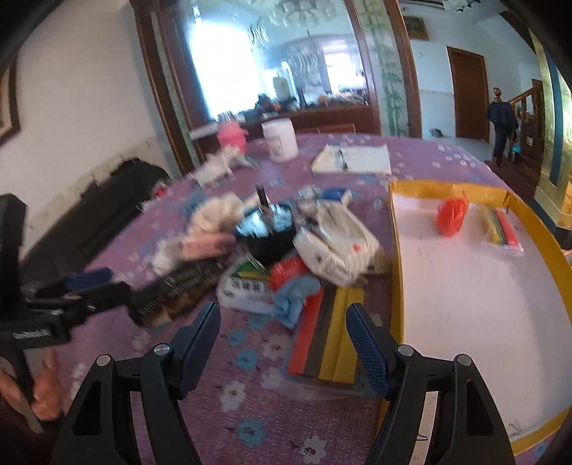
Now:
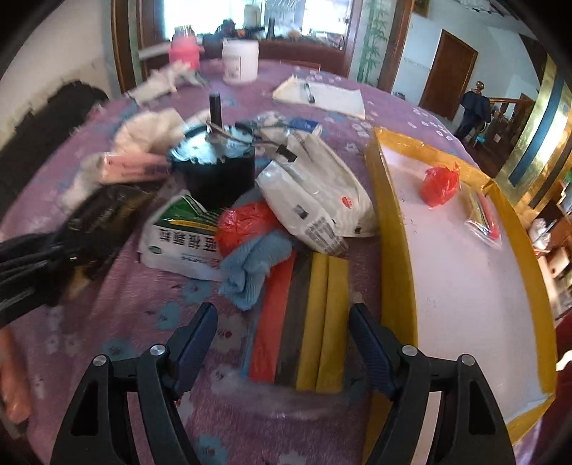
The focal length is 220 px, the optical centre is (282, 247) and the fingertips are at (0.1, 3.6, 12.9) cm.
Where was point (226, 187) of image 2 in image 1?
[276, 250]
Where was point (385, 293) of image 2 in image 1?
[395, 311]
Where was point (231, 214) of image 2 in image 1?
[279, 266]
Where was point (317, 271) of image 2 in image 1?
[339, 299]
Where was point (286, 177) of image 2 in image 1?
[310, 236]
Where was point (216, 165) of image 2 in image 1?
[268, 238]
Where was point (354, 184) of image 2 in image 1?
[364, 234]
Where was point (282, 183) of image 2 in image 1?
[307, 241]
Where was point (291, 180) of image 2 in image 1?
[315, 238]
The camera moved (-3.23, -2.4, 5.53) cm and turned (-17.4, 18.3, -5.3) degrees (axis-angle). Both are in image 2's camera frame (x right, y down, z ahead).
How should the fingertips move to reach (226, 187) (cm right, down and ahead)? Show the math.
Same point in image 1: (276, 250)
Lens distortion: too large to triangulate
Depth ≈ 14.3 cm
Right of the camera ≈ -3.8 cm
Down from the camera ≈ -4.1 cm
Offset = (right, down, depth) − fingertips = (-3.8, -4.1, 14.3) − (0.1, 3.6, 12.9) = (-3.9, -7.7, 1.4) cm
Is that point where the fingertips would close? no
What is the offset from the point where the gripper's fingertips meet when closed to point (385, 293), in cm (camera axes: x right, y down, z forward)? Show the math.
Same point in image 1: (395, 311)
Lens distortion: too large to triangulate
Depth ≈ 12.8 cm
Right of the camera ≈ 6.6 cm
Down from the camera ≈ 3.0 cm
Offset = (right, down, depth) − fingertips = (6.6, 3.0, 12.8) − (0.1, 3.6, 12.9) = (6.5, -0.6, -0.1) cm
Is that point where the fingertips would close? no
